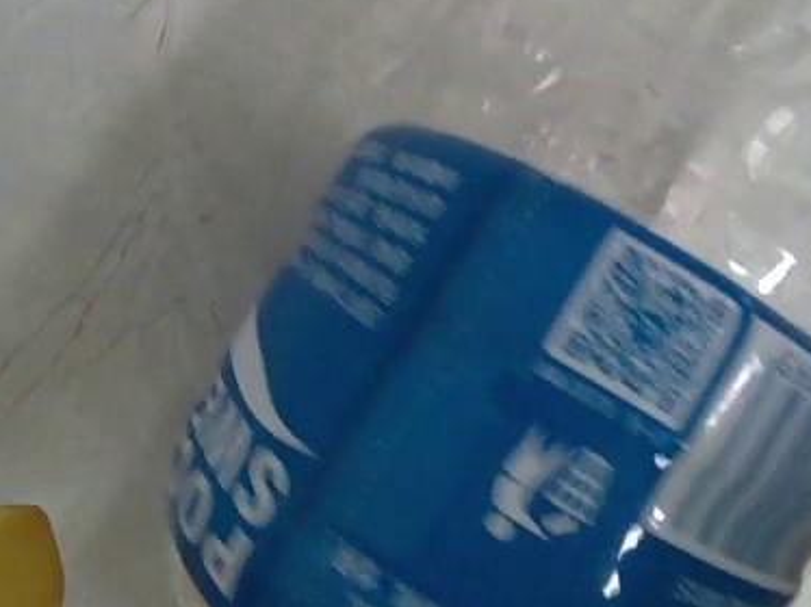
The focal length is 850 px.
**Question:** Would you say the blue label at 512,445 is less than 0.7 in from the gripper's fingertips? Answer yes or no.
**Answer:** No

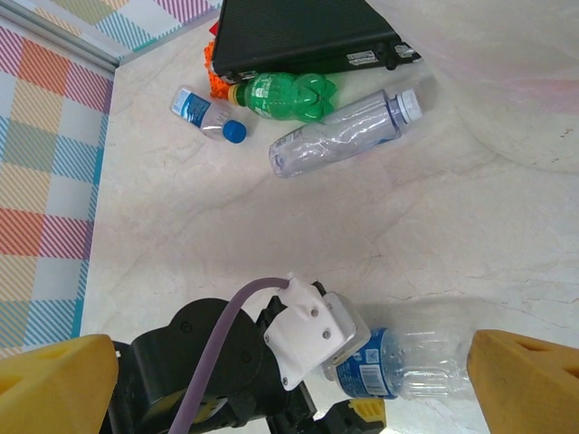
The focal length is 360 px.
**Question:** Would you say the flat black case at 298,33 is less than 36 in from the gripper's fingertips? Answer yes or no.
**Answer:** Yes

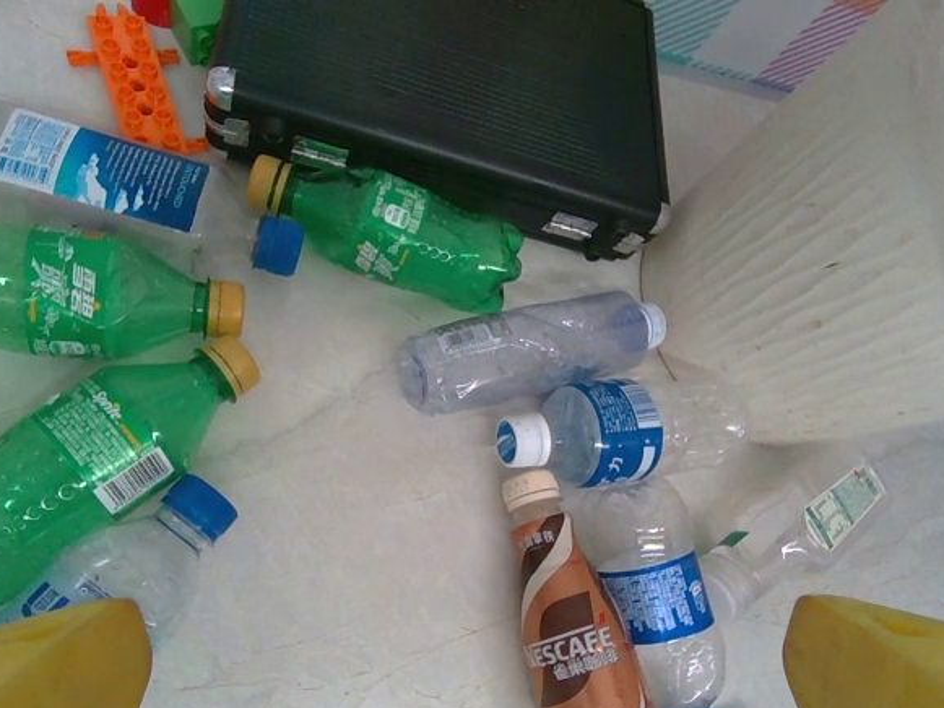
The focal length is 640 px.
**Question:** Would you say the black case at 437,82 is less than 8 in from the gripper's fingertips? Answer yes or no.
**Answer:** No

